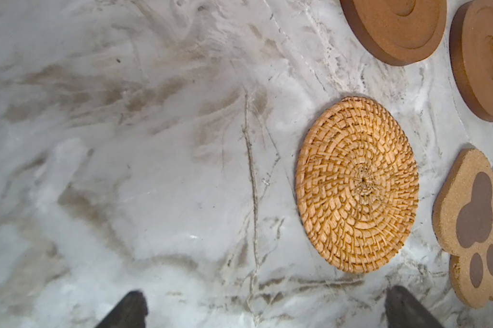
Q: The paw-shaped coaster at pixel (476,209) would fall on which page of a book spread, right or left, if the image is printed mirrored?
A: left
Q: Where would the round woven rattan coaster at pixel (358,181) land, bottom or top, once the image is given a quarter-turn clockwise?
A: bottom
